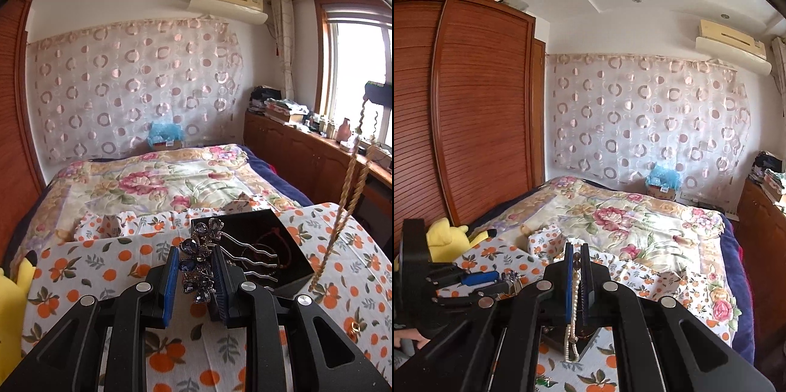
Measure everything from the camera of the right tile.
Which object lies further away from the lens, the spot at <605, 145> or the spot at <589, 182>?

The spot at <605, 145>

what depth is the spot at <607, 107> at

186cm

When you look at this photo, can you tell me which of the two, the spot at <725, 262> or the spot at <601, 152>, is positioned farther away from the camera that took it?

The spot at <601, 152>

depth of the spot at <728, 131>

142cm

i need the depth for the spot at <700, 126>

156cm

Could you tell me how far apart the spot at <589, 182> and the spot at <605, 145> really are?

68cm

